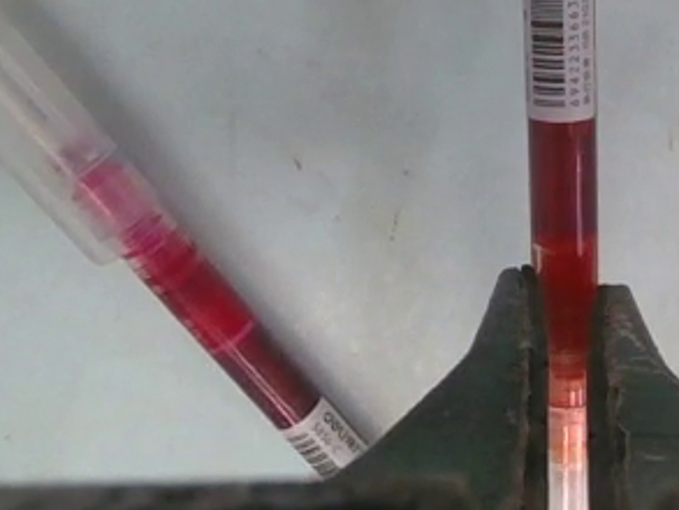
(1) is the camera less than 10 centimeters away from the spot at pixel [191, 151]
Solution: No.
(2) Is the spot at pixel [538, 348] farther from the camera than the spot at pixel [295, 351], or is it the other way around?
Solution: spot at pixel [295, 351]
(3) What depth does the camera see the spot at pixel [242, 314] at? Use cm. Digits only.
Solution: 17.3
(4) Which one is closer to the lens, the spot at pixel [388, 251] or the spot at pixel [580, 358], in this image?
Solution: spot at pixel [580, 358]
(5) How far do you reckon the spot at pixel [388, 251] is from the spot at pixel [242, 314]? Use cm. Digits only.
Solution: 2.6
